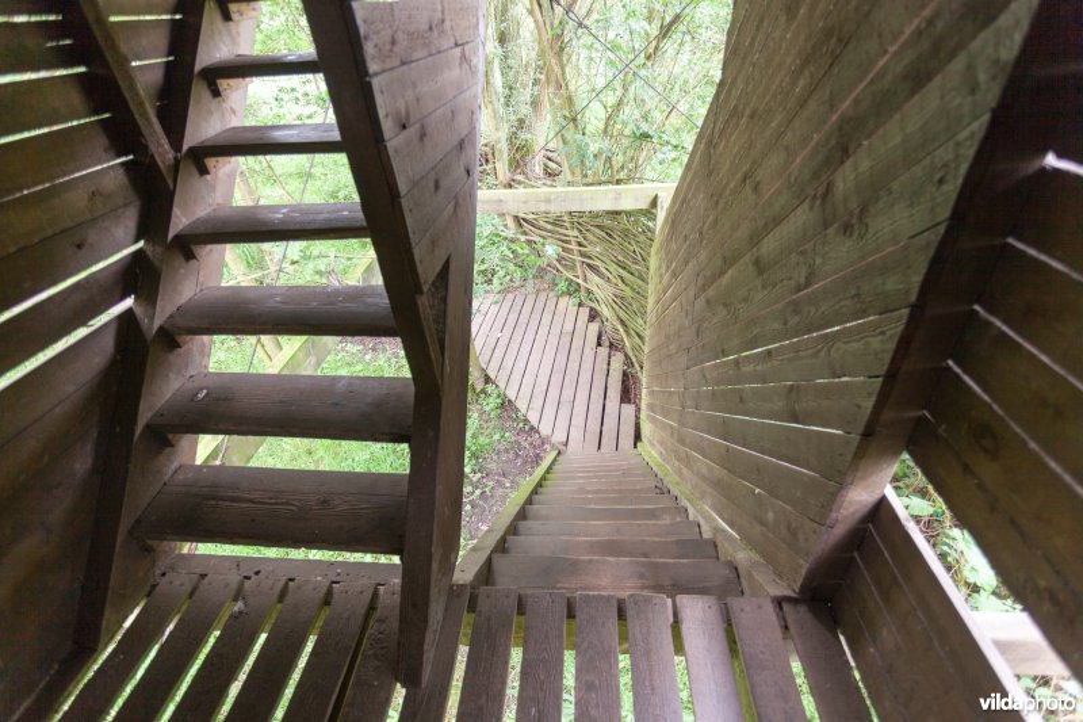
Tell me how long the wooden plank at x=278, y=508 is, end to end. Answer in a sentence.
The actual length of the wooden plank at x=278, y=508 is close to 0.7 m.
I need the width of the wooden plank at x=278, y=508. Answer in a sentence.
The wooden plank at x=278, y=508 is approximately 0.2 m in width.
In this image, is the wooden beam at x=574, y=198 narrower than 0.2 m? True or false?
True.
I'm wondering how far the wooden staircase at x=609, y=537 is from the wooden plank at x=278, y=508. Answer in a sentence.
The real-world distance between the wooden plank at x=278, y=508 and the wooden staircase at x=609, y=537 is approximately 1.2 m.
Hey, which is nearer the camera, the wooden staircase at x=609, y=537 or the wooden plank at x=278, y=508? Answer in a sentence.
Between the wooden staircase at x=609, y=537 and the wooden plank at x=278, y=508, the lens is nearest to the wooden plank.
